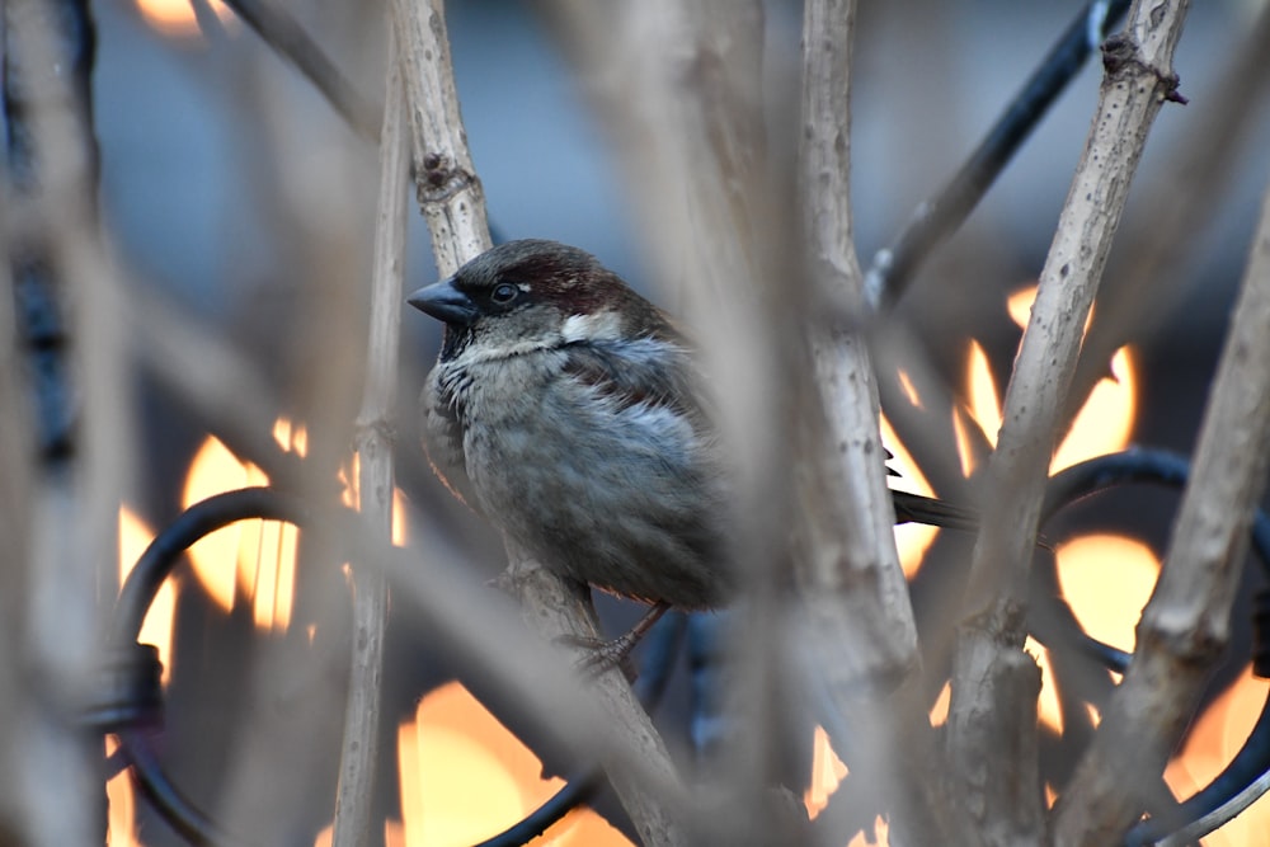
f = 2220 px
the bird near (584, 427) width, estimated: 0.054 m
